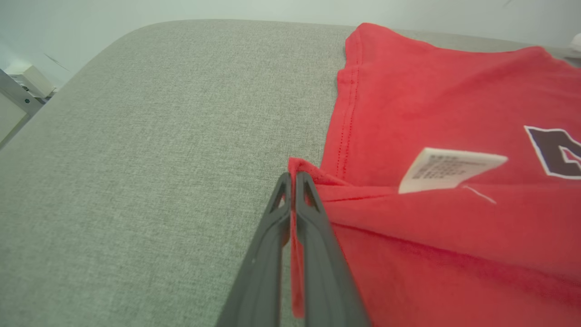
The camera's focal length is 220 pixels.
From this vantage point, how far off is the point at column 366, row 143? Estimated at 14.7 cm.
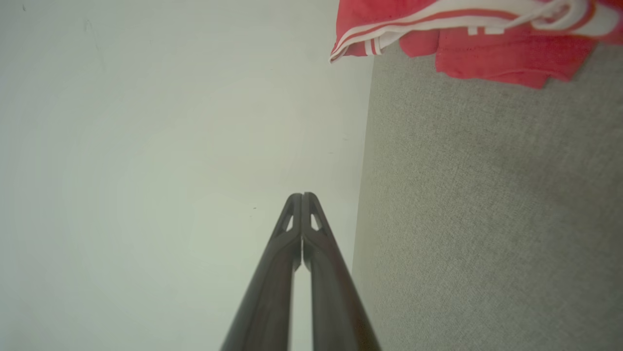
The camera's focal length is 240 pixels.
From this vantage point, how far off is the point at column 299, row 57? Estimated at 44.4 cm.
